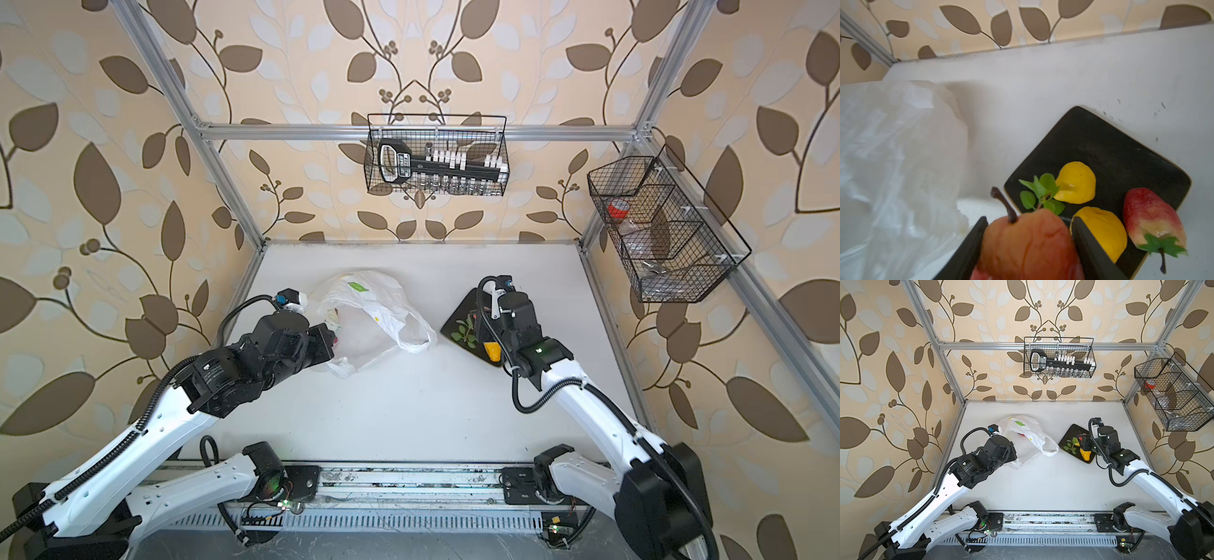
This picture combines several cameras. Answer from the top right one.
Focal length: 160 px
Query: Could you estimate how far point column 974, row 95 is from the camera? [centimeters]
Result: 42.7 centimeters
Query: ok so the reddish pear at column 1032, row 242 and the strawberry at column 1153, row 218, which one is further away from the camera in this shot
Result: The strawberry
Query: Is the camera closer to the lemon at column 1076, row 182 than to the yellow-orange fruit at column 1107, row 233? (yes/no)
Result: No
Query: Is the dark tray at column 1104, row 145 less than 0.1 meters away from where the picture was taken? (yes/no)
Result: No
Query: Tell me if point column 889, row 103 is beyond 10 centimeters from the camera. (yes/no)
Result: Yes
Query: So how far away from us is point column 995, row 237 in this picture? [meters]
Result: 0.076 meters
